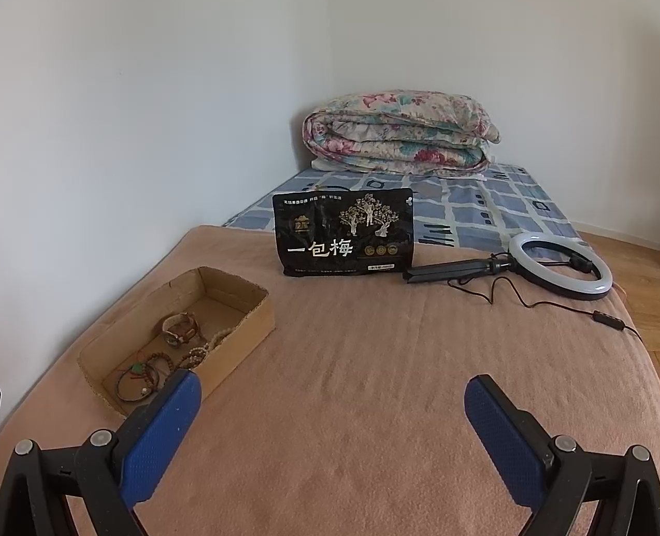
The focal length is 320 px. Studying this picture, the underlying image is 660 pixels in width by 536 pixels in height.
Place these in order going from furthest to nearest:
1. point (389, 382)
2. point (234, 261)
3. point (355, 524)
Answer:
point (234, 261), point (389, 382), point (355, 524)

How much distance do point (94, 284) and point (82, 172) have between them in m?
0.21

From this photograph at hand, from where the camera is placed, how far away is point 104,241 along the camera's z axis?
50.1 cm

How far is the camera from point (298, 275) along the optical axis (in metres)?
0.57

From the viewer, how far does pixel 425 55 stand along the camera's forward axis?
1250 mm

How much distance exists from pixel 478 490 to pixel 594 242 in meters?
1.76

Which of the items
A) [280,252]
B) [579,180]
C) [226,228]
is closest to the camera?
[280,252]

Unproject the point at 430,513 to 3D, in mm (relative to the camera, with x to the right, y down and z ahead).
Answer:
(93, 223, 217)

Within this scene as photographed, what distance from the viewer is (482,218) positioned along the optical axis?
0.81 meters

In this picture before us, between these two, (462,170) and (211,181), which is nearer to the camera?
(211,181)

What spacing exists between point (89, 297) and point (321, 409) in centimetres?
47.7

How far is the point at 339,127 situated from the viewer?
1129 mm

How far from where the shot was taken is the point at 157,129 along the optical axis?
57.4 centimetres

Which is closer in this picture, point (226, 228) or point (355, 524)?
point (355, 524)

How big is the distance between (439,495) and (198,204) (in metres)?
0.78

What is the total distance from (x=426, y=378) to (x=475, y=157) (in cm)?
98.1

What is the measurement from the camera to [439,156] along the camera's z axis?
1.09m

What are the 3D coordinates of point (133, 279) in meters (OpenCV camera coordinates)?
(-0.414, 0.021, 0.584)

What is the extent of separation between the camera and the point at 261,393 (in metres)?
0.35

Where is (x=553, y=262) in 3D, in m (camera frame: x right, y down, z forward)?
(0.475, -0.015, 0.558)

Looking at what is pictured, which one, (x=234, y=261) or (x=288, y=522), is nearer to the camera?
(x=288, y=522)

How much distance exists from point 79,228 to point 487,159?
1.24 m

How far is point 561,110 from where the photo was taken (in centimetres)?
114.8
